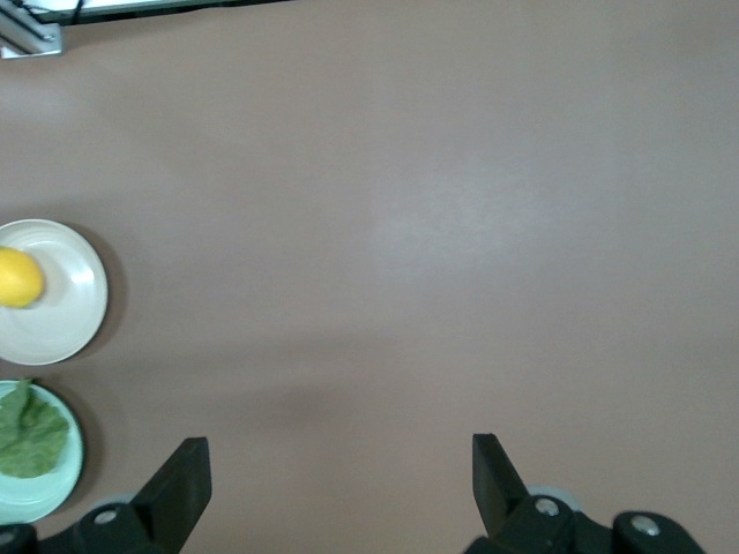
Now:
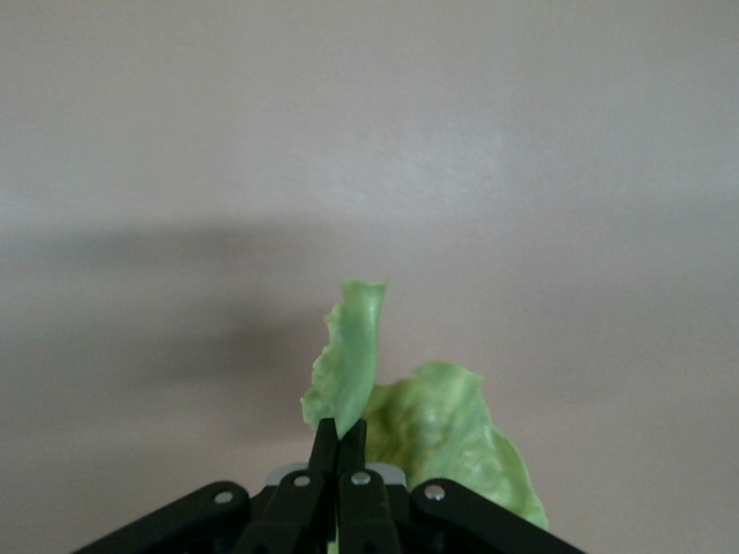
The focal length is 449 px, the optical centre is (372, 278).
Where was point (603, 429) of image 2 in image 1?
[618, 315]
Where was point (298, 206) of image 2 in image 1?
[410, 181]
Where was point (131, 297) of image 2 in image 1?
[319, 238]
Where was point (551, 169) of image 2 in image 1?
[559, 148]
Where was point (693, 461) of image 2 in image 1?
[690, 339]
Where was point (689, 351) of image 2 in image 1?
[673, 259]
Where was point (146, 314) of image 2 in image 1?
[327, 247]
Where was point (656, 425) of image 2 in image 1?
[657, 312]
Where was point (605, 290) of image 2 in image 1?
[606, 220]
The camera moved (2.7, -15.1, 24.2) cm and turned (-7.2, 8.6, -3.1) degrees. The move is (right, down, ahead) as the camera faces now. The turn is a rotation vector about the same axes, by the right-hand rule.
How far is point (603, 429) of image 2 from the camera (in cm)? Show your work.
In image 1: (618, 315)
Lens distortion: small
With the camera's turn undone = (618, 315) rotated by (7.2, -8.6, 3.1) degrees = (535, 268)
Parallax in y = 268 − 429 = -161 px
Pixels from centre = 268 − 278 = -10 px
Depth = (focal length × move down − pixels from centre × move ahead) ÷ parallax = (449 × (-15.1) − (-10) × 24.2) ÷ (-161) = (-6779.9 − (-242)) ÷ (-161) = -6537.9 ÷ (-161) = 40.6 cm
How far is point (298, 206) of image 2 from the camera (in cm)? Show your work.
In image 1: (410, 181)
Lens distortion: small
With the camera's turn undone = (410, 181) rotated by (7.2, -8.6, 3.1) degrees = (350, 121)
Parallax in y = 121 − 206 = -85 px
Pixels from centre = 121 − 278 = -157 px
Depth = (focal length × move down − pixels from centre × move ahead) ÷ parallax = (449 × (-15.1) − (-157) × 24.2) ÷ (-85) = (-6779.9 − (-3799.4)) ÷ (-85) = -2980.5 ÷ (-85) = 35.1 cm
